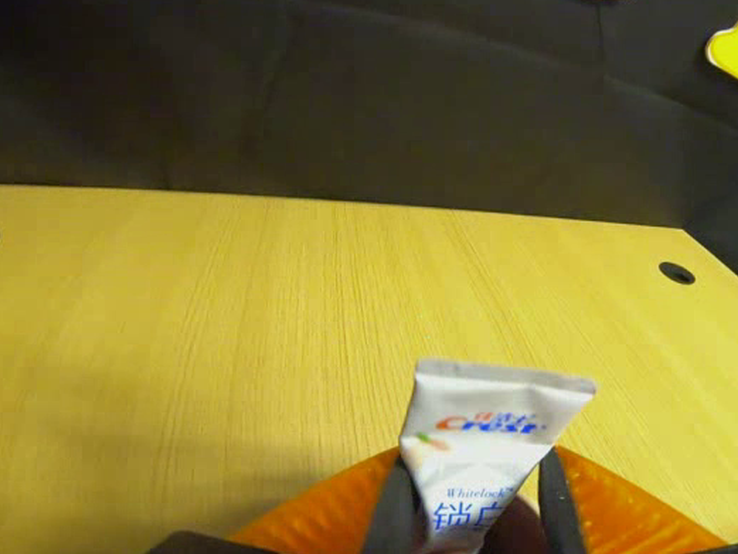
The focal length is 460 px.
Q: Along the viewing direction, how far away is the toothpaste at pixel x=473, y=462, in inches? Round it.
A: Approx. 5 in
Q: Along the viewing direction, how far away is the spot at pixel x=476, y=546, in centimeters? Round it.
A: Approx. 13 cm
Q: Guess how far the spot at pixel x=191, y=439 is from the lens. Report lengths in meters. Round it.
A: Approx. 0.25 m
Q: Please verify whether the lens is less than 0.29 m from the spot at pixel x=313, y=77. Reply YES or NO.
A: NO
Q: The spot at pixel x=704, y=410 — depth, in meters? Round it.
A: Approx. 0.29 m
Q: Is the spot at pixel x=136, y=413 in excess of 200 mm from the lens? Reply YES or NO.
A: YES
